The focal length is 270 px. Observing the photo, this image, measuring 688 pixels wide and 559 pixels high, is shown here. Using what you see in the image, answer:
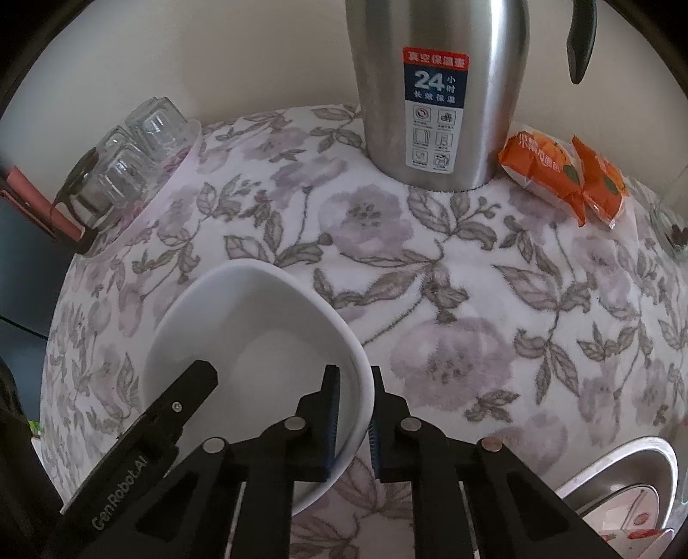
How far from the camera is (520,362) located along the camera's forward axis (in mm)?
137

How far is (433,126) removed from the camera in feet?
0.440

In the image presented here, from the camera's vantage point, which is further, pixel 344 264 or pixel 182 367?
pixel 344 264

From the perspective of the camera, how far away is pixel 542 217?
0.167m

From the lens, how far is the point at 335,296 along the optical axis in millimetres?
169

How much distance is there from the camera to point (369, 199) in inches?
7.62

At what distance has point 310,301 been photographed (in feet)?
0.335

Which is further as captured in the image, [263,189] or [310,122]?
[310,122]

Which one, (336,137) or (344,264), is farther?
(336,137)

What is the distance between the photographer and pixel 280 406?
5.76 inches

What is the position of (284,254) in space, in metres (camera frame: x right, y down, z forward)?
(-0.047, -0.035, 0.187)

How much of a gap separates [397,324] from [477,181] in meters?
0.134

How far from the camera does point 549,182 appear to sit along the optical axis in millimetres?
147

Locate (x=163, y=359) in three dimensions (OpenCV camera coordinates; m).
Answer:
(-0.099, 0.030, 0.113)

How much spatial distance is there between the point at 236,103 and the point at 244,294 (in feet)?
1.125

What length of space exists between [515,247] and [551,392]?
10.5 centimetres

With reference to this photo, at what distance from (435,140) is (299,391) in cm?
18.2

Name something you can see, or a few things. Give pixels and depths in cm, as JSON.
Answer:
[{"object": "bowl", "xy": [258, 318], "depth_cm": 14.4}]
